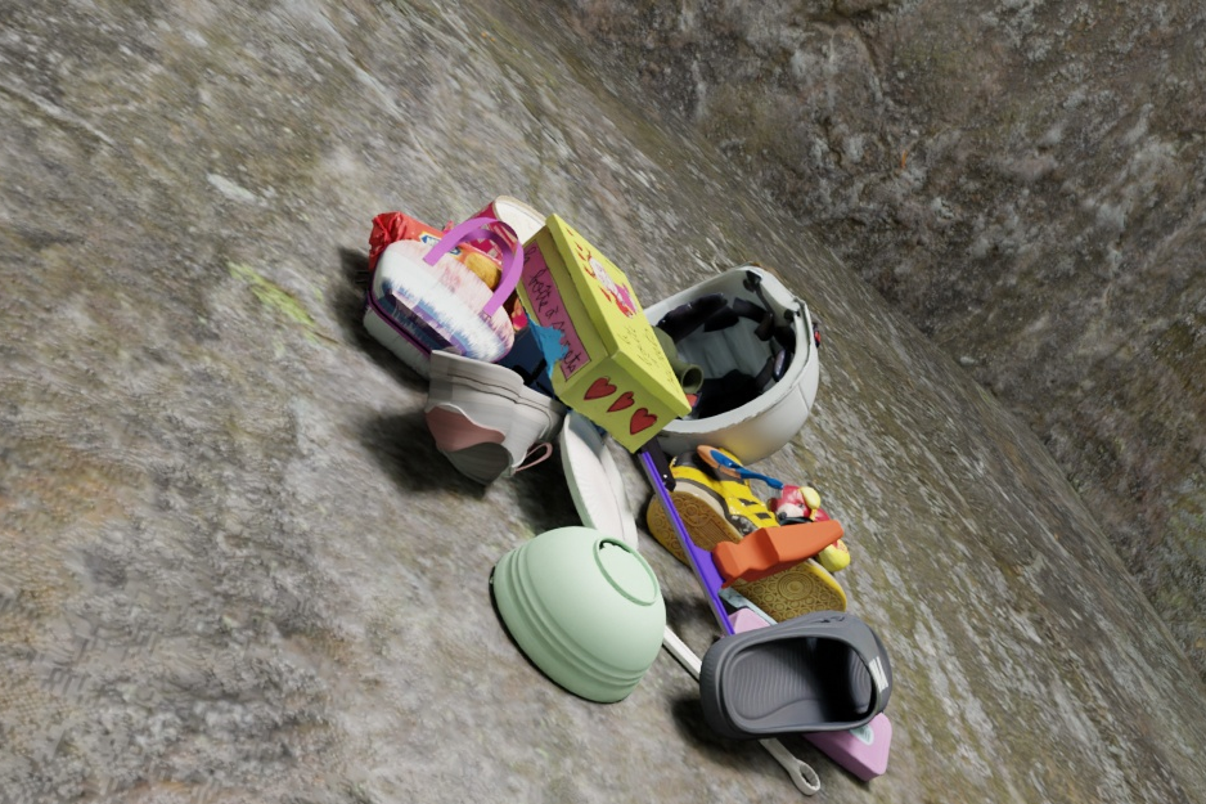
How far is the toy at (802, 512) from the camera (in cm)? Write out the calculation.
Edge pixels: (779, 491), (850, 563)
Real span across the line of sight ≈ 12.6 cm
Apparent span = √((850 − 779)² + (563 − 491)²) = 101 px
Focal length ≈ 1180 px
Depth = focal length × real span / apparent span = 1180 × 12.6 / 101 = 147.2 cm
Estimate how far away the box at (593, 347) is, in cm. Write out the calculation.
Edge pixels: (539, 230), (643, 444)
Real span across the line of sight ≈ 22.9 cm
Apparent span = √((643 − 539)² + (444 − 230)²) = 238 px
Depth = focal length × real span / apparent span = 1180 × 22.9 / 238 = 113.5 cm
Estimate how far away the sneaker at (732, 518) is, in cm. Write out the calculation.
Edge pixels: (689, 451), (839, 611)
Real span across the line of sight ≈ 23.0 cm
Apparent span = √((839 − 689)² + (611 − 451)²) = 219 px
Depth = focal length × real span / apparent span = 1180 × 23.0 / 219 = 123.9 cm
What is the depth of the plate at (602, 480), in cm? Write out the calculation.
Edge pixels: (570, 412), (614, 538)
Real span across the line of sight ≈ 12.1 cm
Apparent span = √((614 − 570)² + (538 − 412)²) = 133 px
Depth = focal length × real span / apparent span = 1180 × 12.1 / 133 = 107.4 cm
